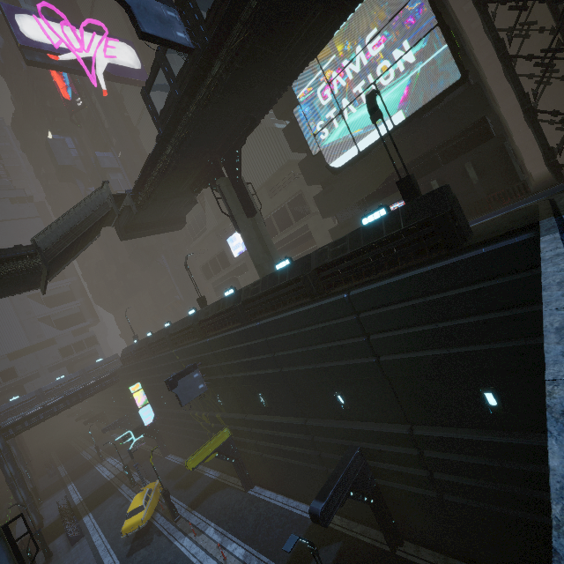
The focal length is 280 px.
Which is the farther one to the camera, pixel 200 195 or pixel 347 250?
pixel 200 195

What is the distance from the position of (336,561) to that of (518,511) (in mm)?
8974

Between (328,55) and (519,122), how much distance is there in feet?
150

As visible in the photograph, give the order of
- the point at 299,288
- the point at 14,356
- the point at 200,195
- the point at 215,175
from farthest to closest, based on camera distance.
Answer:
the point at 14,356
the point at 200,195
the point at 215,175
the point at 299,288

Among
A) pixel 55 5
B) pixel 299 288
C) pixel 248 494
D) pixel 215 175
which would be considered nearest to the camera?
pixel 299 288

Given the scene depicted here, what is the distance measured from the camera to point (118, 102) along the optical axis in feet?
171

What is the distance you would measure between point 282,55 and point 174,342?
21765mm

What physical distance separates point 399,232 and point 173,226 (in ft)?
74.7

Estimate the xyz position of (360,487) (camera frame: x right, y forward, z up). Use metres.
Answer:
(3.47, 12.41, -9.05)

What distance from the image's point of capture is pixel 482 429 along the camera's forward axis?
9.52 meters

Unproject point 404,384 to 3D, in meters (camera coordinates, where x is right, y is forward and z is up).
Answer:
(4.76, 10.91, -3.97)

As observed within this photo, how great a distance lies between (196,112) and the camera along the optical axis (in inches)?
587

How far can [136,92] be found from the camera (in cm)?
4256

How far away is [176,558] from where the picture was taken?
18.3 m

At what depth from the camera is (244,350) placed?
17.0m

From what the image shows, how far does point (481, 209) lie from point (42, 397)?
198ft

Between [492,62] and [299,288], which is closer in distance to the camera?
[299,288]

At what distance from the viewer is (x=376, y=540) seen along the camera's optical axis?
13.8m

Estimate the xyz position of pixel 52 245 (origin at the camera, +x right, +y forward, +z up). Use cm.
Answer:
(-1439, 1767, 229)

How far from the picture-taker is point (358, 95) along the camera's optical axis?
18.4 m

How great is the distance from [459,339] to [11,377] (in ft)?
277

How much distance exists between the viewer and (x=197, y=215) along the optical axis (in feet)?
141

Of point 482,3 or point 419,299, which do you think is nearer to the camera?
point 419,299
